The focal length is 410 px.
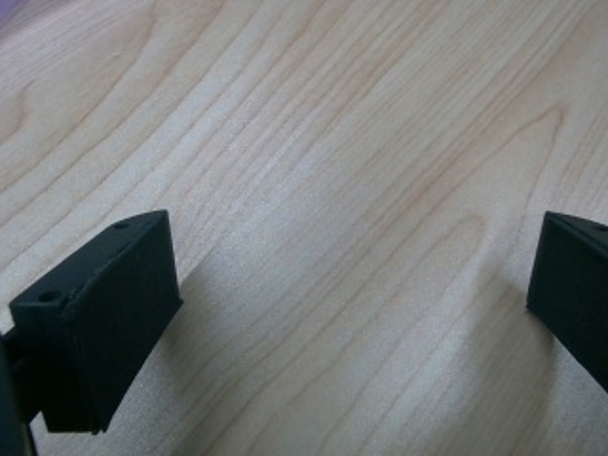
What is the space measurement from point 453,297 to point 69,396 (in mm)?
80

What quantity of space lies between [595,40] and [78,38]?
0.173 meters

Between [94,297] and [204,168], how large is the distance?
0.192ft

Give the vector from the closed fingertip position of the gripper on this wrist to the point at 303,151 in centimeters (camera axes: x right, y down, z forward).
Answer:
(-1.4, -2.9, 0.5)

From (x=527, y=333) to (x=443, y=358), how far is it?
2.1 centimetres

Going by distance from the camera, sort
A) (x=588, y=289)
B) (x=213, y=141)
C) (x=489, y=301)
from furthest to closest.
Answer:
(x=213, y=141) → (x=489, y=301) → (x=588, y=289)

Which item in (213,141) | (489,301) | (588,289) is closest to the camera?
(588,289)

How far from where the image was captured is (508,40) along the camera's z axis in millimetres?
134

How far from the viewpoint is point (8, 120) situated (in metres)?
0.126

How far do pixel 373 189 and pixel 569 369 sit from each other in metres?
0.063

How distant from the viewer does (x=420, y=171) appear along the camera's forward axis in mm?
113

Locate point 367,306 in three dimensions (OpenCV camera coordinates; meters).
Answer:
(0.015, 0.019, 0.098)

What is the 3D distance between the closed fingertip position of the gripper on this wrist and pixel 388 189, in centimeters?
2.0

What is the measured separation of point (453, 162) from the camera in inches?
4.50

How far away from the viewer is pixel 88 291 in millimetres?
63

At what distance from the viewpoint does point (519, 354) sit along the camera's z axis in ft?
0.301

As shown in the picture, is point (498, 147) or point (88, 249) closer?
point (88, 249)

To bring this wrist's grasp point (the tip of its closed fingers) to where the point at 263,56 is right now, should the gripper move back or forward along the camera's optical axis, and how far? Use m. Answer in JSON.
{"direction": "forward", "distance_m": 0.021}

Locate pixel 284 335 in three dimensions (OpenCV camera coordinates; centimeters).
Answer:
(-0.5, 2.5, 9.6)

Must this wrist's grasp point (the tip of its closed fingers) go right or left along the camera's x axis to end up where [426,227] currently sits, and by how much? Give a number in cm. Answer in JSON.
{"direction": "right", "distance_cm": 1.8}

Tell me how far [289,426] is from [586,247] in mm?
68

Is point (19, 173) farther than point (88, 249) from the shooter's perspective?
Yes

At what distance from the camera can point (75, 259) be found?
0.234 ft

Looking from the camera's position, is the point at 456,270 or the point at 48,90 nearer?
the point at 456,270

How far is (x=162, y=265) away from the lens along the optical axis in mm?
85

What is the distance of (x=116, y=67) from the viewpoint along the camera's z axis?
0.134m

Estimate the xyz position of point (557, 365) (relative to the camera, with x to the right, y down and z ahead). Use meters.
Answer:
(0.057, 0.031, 0.090)
